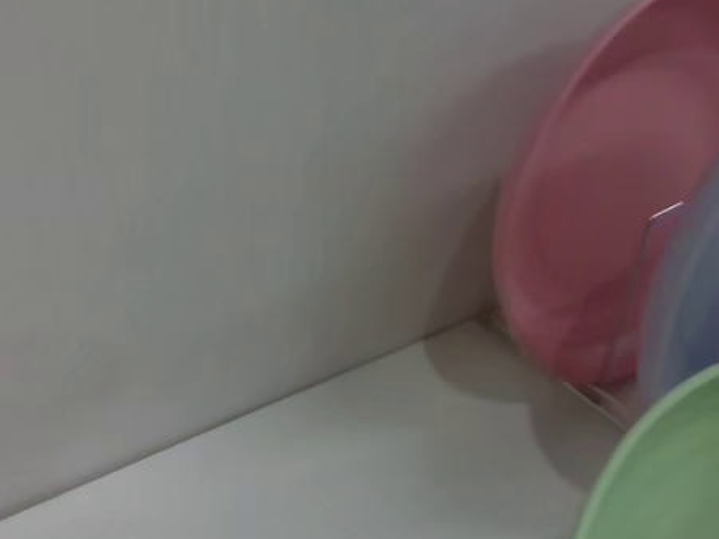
1. Roughly how far is the spot at x=346, y=167 from the spot at x=61, y=247 in the actual scene? A rough figure will do.
13 cm
2. Please compare the spot at x=335, y=463 and the spot at x=61, y=247 and say which is nearer to the camera.
the spot at x=61, y=247
3. The spot at x=321, y=336: less than 70 cm from camera?
yes
4. distance camera the spot at x=237, y=371
A rough figure will do.
45 cm
5. Need depth of the spot at x=295, y=466 from the camera. A rough figure will do.
45 cm
6. I want to know how far the spot at x=346, y=167 is from the camera. A rough figure will do.
42 cm
